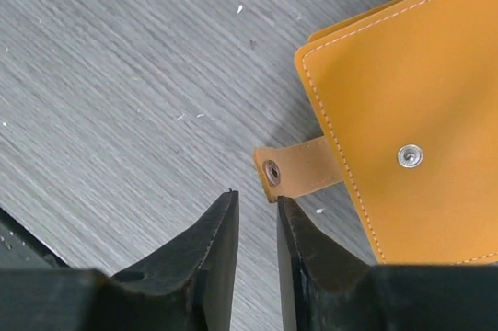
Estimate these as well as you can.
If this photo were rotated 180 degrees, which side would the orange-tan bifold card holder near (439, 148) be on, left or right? left
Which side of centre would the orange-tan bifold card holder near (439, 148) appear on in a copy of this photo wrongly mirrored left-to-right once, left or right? left
